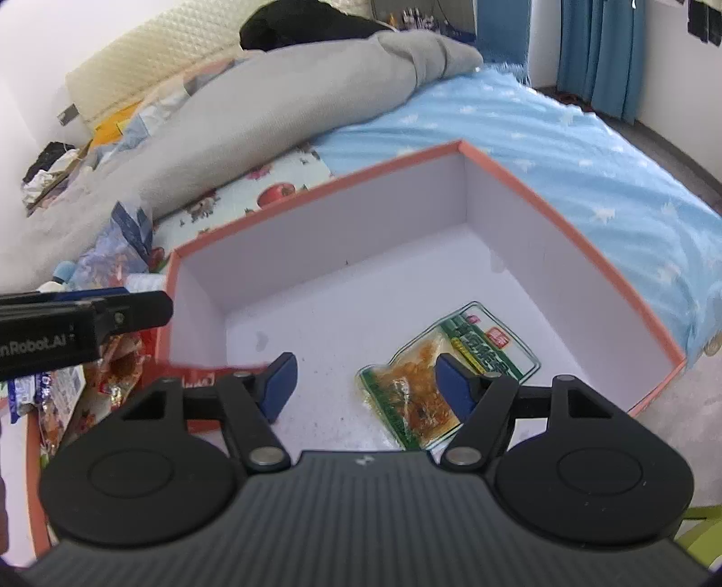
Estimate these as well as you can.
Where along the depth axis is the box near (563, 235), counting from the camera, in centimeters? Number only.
23.0
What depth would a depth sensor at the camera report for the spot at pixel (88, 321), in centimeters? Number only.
8.3
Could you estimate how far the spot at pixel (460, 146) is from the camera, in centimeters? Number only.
33.1
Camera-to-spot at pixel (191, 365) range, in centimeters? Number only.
26.6
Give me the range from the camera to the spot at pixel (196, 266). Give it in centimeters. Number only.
33.3
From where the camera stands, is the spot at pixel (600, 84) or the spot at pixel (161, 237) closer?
spot at pixel (161, 237)
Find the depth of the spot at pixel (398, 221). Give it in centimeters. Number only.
38.2
